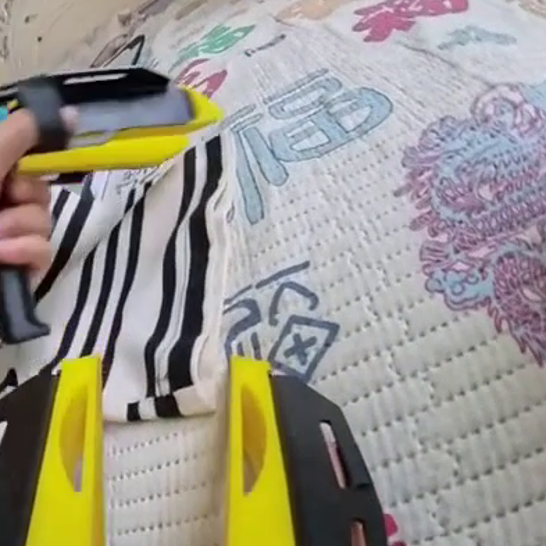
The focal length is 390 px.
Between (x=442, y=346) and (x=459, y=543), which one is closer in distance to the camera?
(x=459, y=543)

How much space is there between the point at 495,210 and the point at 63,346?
0.322 meters

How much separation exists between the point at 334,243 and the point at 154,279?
0.145 m

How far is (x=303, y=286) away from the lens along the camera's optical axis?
0.235 meters

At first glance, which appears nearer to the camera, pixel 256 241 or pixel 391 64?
pixel 256 241

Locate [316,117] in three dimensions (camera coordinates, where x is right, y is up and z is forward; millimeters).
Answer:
(43, 141, 357)

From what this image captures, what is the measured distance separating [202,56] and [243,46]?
0.372ft

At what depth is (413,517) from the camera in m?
0.133

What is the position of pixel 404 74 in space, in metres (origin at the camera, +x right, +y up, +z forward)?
(0.125, 0.180, 0.340)

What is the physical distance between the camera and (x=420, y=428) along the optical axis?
0.155 m

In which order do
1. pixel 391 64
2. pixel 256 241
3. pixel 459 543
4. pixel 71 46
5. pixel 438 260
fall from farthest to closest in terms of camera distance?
pixel 71 46 > pixel 391 64 > pixel 256 241 > pixel 438 260 > pixel 459 543

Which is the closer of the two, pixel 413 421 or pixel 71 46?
pixel 413 421

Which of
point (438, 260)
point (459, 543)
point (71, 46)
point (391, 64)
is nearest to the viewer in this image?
point (459, 543)

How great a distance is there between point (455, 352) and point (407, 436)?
0.144 feet

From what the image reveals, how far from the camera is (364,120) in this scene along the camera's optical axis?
1.045 feet

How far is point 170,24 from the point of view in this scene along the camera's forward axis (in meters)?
1.241

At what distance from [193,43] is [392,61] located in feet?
2.007

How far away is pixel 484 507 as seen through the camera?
4.88 inches

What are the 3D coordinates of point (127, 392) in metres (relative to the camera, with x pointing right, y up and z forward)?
(-0.095, -0.077, 0.237)

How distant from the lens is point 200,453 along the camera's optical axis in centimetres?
19.0

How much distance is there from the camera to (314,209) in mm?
274

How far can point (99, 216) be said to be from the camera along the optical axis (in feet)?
1.403

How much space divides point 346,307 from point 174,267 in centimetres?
14.8
